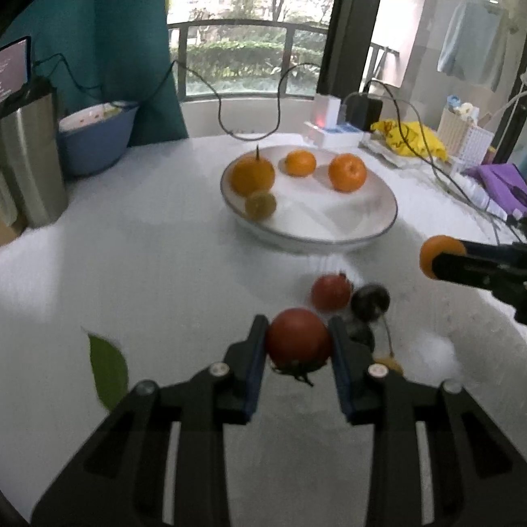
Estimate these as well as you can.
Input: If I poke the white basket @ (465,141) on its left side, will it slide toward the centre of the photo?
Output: no
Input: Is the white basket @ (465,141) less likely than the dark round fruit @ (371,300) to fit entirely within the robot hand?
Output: yes
